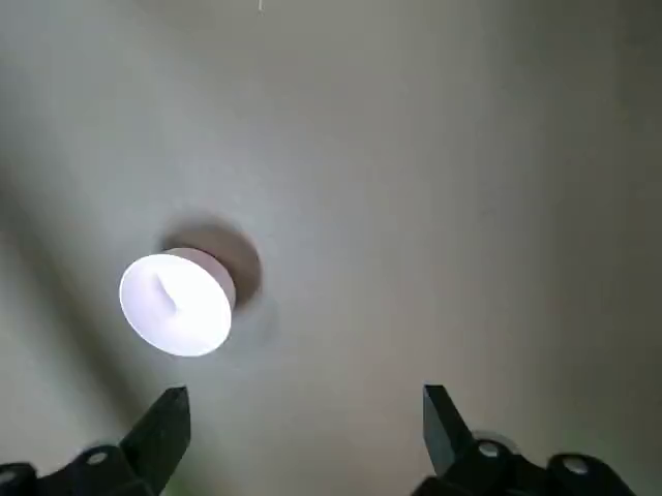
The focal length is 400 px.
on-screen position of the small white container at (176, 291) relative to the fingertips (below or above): above
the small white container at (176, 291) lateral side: left
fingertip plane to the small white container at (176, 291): 0.26 m
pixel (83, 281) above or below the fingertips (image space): above
